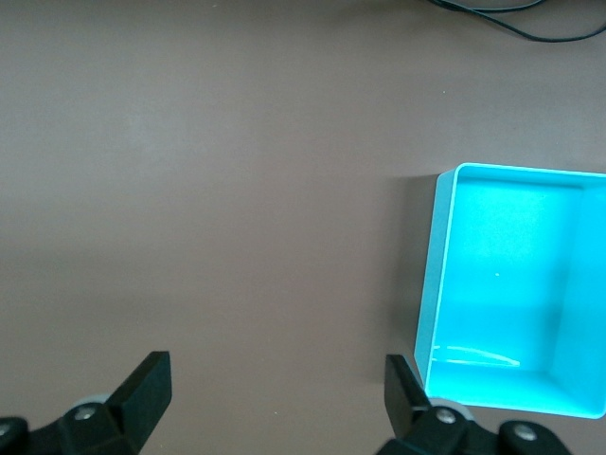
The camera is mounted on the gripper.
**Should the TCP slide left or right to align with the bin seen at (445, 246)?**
right

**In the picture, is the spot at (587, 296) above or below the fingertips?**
above

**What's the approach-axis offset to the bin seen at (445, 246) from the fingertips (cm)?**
around 30.5 centimetres

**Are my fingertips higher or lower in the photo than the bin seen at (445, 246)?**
lower

